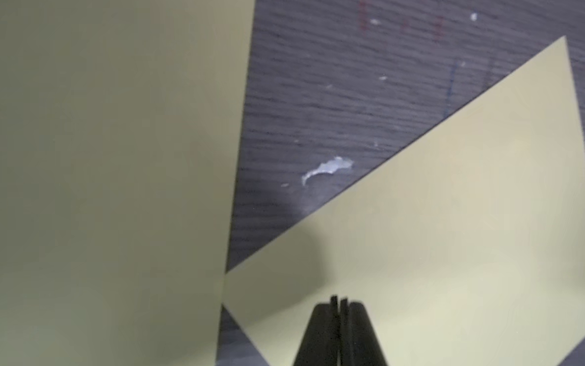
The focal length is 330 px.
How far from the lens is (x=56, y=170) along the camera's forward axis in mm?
81

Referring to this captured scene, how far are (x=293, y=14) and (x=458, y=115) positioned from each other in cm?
6.3

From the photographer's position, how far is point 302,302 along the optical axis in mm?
111

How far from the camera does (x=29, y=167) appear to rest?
3.13 inches

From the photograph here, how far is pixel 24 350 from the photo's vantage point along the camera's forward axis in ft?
0.30

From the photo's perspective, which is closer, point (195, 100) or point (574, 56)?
point (195, 100)

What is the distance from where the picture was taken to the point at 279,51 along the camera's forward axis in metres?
0.09

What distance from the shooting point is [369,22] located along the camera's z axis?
88mm

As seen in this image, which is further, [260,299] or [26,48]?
[260,299]

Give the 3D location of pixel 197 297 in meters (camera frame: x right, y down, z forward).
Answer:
(-0.026, 0.029, 0.100)

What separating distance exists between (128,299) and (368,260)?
0.231ft

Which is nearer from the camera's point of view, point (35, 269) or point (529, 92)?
point (35, 269)

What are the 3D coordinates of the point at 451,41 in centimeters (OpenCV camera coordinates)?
(5.0, -4.2, 9.6)

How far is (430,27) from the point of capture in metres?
0.09

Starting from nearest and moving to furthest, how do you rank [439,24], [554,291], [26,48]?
1. [26,48]
2. [439,24]
3. [554,291]

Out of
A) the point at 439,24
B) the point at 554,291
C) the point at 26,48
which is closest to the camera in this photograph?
the point at 26,48

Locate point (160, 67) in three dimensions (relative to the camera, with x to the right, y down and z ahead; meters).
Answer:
(-0.031, -0.026, 0.079)

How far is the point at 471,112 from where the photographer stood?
106 millimetres

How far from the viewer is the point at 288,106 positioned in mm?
90

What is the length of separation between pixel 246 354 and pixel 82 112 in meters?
0.08

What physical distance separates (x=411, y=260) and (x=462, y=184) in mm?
31

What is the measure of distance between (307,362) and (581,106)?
13.6 centimetres
